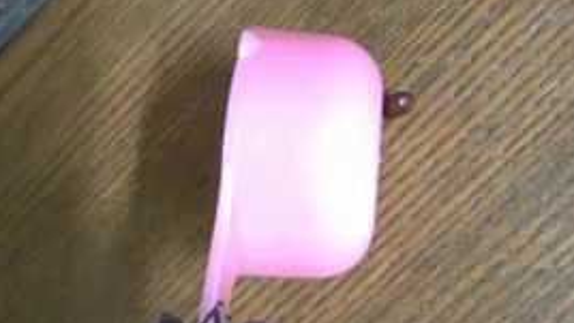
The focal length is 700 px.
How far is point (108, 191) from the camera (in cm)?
16.4
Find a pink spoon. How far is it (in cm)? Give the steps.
Pixel: (305, 105)
Edges: (222, 180), (374, 201)
Apparent size = √((374 − 222)² + (201 − 180)²) = 153 px
Real size ≈ 2.7 cm
Distance = focal length × real size ÷ apparent size = 700 × 2.7 ÷ 153 = 12.4 cm
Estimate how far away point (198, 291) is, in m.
0.15
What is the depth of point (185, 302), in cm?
15.2
